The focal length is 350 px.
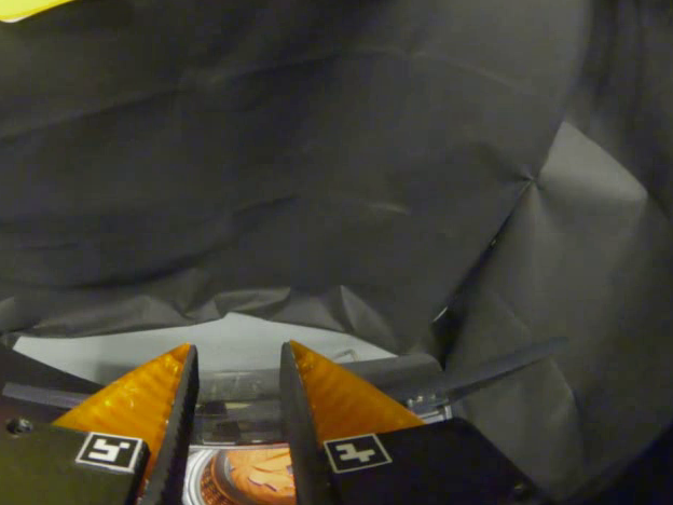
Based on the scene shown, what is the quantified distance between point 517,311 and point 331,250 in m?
0.469

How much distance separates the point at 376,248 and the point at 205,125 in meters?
0.510

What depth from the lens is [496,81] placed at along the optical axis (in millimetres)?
413

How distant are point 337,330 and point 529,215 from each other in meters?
0.768

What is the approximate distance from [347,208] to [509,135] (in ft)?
1.208

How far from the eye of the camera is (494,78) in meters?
0.411

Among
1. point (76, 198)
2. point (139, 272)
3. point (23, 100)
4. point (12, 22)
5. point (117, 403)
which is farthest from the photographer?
point (139, 272)

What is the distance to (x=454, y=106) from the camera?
47.7 centimetres

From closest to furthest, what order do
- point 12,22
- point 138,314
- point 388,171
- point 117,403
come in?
point 117,403 → point 12,22 → point 388,171 → point 138,314

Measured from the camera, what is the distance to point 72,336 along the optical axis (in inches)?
33.99

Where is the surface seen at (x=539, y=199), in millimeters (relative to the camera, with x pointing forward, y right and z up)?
(510, 355, 86)

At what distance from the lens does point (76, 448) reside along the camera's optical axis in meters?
0.055

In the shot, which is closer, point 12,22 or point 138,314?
point 12,22

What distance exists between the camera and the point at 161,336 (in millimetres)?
1004

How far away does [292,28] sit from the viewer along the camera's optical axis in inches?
13.37

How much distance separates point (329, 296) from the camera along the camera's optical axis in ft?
3.426

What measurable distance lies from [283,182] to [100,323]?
0.809 m

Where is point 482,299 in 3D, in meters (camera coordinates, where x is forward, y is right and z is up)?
(0.708, 0.325, -0.123)

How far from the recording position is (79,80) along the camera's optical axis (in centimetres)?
27.2

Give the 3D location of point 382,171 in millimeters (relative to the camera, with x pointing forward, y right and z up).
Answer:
(617, 88, 166)

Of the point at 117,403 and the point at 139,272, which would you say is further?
the point at 139,272

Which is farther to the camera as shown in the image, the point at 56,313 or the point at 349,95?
the point at 56,313

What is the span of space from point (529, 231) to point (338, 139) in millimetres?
388
